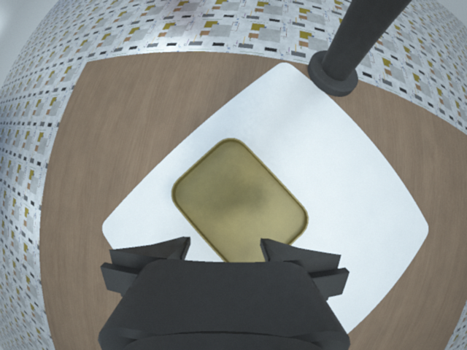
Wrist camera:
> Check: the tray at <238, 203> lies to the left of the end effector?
no
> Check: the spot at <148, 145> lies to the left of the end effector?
yes
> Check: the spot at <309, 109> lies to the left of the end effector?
no
